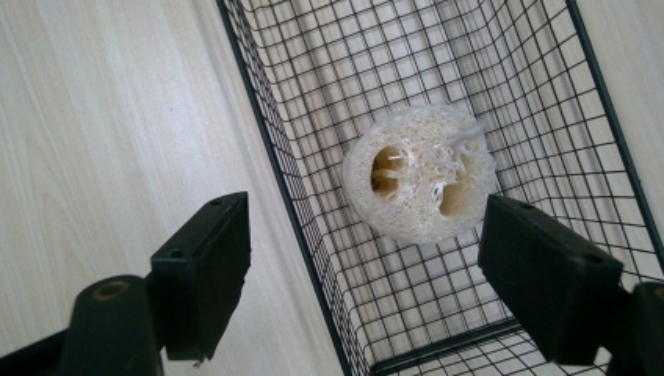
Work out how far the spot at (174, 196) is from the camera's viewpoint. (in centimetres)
23.1

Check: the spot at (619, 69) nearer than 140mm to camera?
No

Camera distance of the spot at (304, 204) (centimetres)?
22.4

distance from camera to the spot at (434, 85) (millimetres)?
224

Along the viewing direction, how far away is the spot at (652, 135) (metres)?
0.217

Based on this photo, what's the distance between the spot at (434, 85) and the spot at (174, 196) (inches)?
7.5

